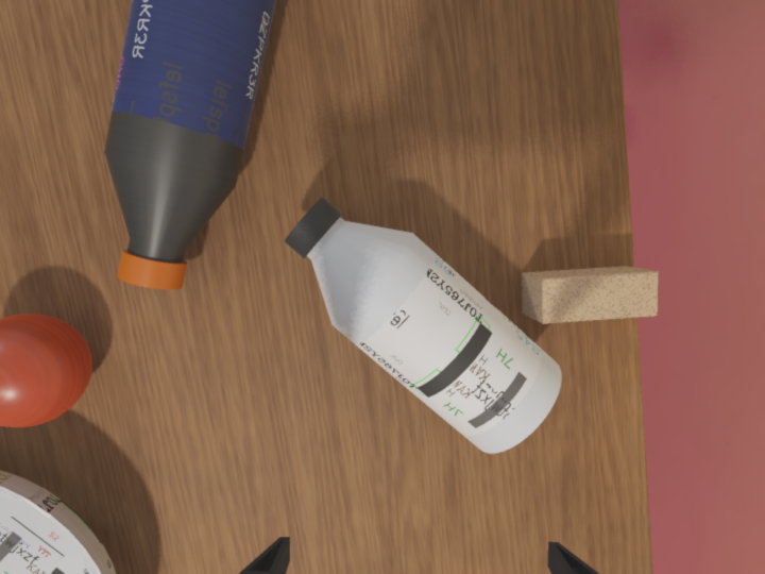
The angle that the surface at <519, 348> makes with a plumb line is 42 deg.
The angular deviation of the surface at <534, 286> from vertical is 0 deg.
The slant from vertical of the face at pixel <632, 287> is 90 deg.
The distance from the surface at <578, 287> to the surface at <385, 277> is 10.9 centimetres.
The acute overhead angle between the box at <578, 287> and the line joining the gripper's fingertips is 4 deg.
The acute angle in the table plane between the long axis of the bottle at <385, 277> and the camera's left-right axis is 42 deg.
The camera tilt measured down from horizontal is 82 deg.
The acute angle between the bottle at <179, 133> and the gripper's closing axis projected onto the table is 76 deg.
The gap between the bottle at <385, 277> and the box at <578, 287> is 1.0 centimetres.
